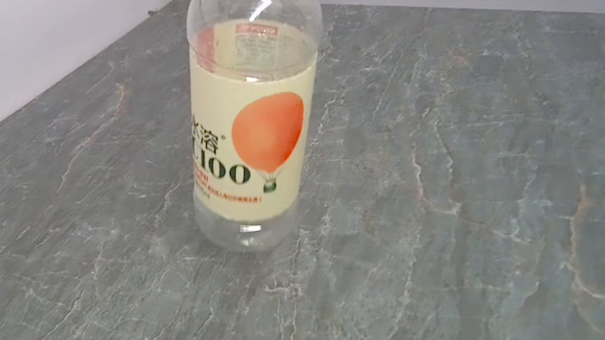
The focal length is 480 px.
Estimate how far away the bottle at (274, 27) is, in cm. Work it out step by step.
Real size ≈ 6.4 cm
Edge pixels: (186, 31), (323, 26)
Size in pixels = √((323 − 186)² + (31 − 26)²) = 137 px
Distance from the camera = focal length × real size / size in pixels = 480 × 6.4 / 137 = 22.4 cm
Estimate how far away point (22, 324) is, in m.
0.323
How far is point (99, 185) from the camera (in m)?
0.424
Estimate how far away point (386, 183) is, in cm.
33.9
